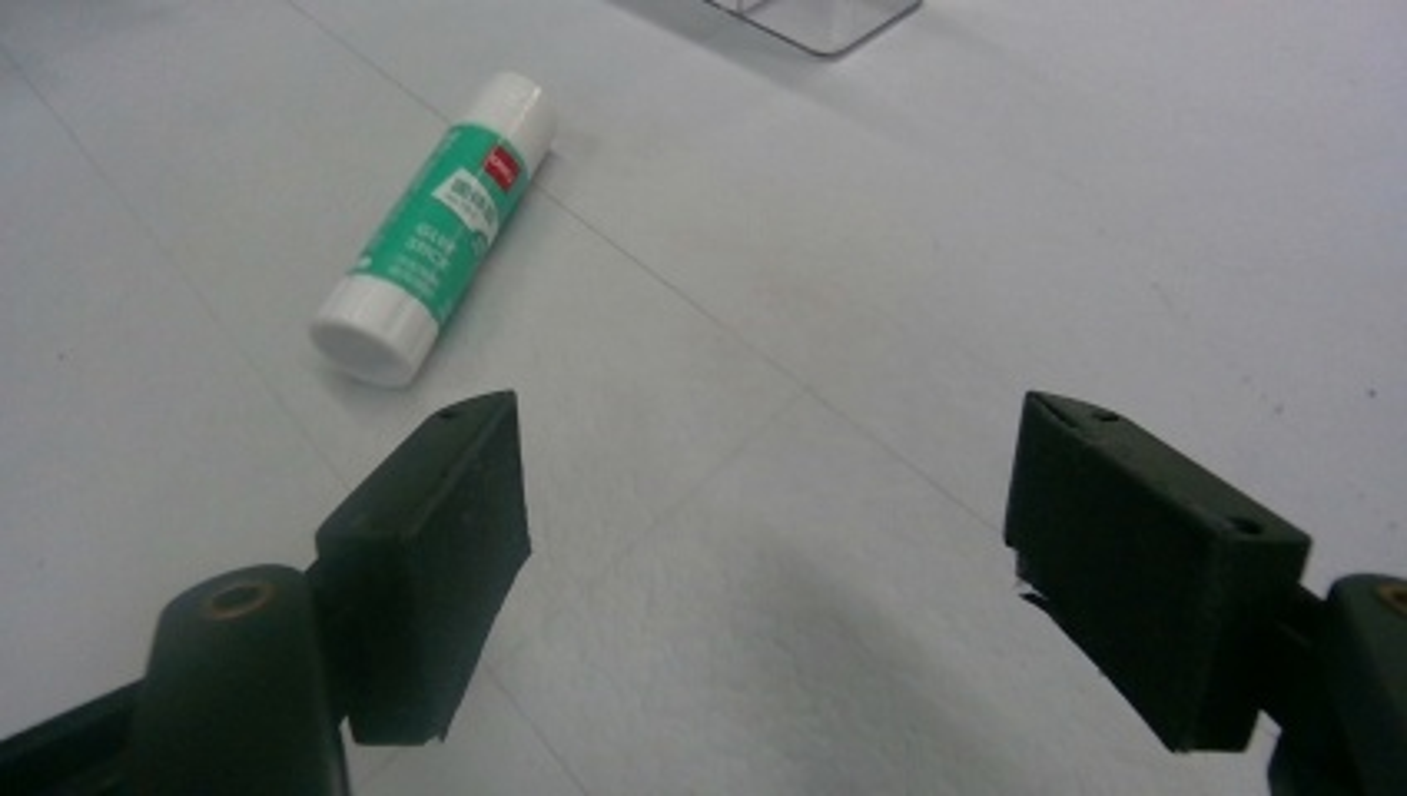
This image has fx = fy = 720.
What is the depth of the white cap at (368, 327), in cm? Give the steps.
Real size ≈ 2.4 cm
Opposite edges: (327, 299), (420, 362)
Size in pixels = √((420 − 327)² + (362 − 299)²) = 112 px
Depth = focal length × real size ÷ size in pixels = 720 × 2.4 ÷ 112 = 15.4 cm
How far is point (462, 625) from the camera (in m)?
0.077
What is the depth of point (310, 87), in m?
0.252
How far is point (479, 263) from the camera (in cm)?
18.9
